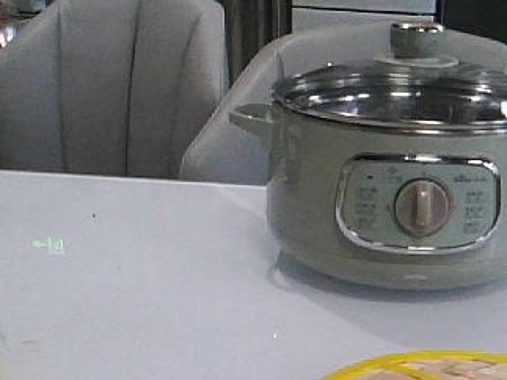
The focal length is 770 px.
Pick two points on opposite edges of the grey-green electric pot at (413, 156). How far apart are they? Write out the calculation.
Physical span ≈ 20.8 cm
Edge pixels: (327, 273), (457, 62)
Span in the image = sqrt((457 - 327)^2 + (273 - 62)^2) = 248 px
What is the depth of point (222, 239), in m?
0.723
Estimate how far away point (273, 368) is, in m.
0.512
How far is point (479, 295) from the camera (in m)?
0.633
